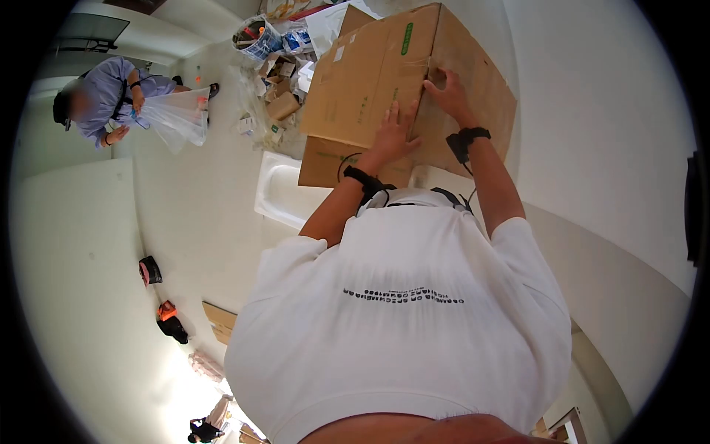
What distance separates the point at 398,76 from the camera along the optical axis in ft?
1.762

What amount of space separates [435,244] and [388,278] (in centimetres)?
10.3

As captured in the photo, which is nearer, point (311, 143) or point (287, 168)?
point (311, 143)

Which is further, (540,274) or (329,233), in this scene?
(329,233)

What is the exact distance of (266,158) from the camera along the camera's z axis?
4.780ft

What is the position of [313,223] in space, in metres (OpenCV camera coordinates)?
(-0.084, 0.027, 0.434)

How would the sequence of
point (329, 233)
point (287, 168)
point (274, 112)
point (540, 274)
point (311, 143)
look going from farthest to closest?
point (287, 168) → point (274, 112) → point (311, 143) → point (329, 233) → point (540, 274)

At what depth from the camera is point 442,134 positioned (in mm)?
564

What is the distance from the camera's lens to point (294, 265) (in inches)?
13.48

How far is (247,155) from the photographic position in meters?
1.592

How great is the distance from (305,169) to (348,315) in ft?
2.806

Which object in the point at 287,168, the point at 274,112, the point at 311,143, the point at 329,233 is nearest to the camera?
the point at 329,233

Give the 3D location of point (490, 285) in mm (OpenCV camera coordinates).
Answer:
(167, 95, 239)

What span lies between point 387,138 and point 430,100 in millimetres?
167

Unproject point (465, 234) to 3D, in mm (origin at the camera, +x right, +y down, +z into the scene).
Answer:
(170, 39, 327)

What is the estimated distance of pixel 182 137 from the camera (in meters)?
1.135

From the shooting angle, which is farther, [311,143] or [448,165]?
[311,143]

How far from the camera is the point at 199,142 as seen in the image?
3.932 ft

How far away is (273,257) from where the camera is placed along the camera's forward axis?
0.375 metres

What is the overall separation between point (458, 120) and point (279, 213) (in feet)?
4.707

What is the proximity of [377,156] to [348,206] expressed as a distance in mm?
122

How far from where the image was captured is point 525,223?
0.298 meters

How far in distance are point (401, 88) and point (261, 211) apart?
4.677ft
